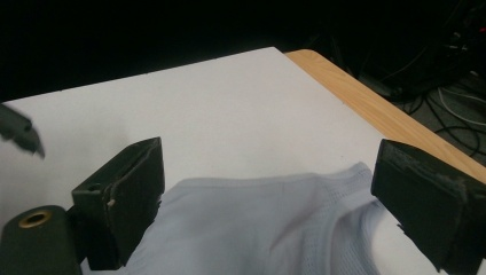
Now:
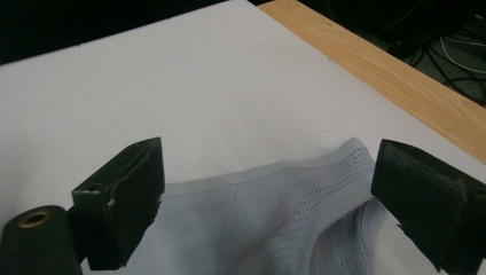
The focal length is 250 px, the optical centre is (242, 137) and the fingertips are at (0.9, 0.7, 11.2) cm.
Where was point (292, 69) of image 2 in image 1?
[314, 108]
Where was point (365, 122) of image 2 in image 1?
[369, 152]
